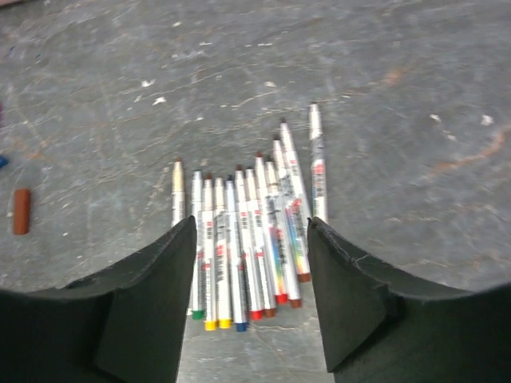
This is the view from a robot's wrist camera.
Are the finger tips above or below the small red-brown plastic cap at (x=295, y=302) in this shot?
Above
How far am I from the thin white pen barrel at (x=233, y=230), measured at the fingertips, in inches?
About 4.9 inches
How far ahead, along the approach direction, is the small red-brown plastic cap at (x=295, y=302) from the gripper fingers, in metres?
About 0.009 metres
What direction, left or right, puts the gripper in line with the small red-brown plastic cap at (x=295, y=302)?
Right
